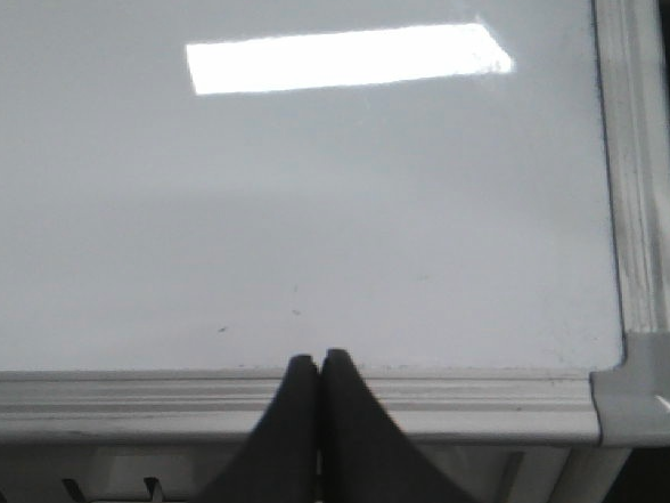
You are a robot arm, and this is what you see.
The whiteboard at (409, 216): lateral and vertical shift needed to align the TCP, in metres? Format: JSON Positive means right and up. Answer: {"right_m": 0.033, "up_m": 0.009}
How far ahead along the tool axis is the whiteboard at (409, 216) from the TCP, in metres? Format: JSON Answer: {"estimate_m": 0.095}
